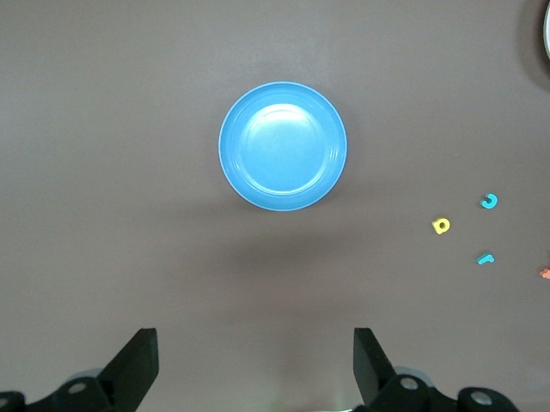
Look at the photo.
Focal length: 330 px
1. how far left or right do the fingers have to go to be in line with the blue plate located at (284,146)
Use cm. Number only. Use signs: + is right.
2.0
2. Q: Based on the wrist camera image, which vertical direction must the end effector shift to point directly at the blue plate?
up
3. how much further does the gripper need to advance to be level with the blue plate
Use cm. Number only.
38.0
